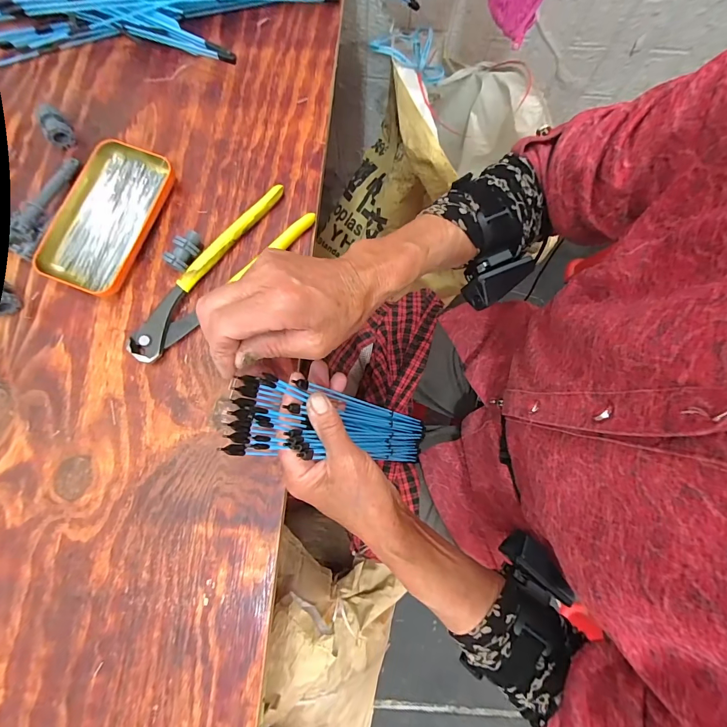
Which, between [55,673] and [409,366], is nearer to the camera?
[55,673]

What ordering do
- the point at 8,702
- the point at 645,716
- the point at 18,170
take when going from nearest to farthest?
1. the point at 645,716
2. the point at 8,702
3. the point at 18,170

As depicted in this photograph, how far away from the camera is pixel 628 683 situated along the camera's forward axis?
0.729ft

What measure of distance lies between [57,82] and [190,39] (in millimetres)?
153

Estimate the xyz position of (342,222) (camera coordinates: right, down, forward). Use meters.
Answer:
(-0.048, -0.316, 0.829)

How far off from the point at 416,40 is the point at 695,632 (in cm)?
75.9

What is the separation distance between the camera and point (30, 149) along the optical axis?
378 millimetres

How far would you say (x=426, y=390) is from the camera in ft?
1.919

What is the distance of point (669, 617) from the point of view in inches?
6.68

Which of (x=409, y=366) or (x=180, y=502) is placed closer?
(x=180, y=502)

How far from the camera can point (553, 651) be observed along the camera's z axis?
0.956ft

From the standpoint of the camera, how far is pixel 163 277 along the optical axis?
1.162ft

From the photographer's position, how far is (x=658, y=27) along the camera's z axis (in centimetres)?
69.2

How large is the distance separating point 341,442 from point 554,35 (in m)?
0.899

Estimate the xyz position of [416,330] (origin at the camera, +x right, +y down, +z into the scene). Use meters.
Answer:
(0.080, -0.049, 0.553)

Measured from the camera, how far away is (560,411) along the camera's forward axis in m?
0.263

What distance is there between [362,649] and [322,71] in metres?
0.965

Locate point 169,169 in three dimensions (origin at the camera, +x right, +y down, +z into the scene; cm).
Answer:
(-18.9, -19.0, 36.3)

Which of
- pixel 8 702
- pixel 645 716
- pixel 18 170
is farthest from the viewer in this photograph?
pixel 18 170

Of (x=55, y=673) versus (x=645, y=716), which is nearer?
(x=645, y=716)

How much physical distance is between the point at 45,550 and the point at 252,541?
173 millimetres

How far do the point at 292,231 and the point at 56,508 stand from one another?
1.039ft

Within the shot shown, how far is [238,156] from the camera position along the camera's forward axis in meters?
0.378
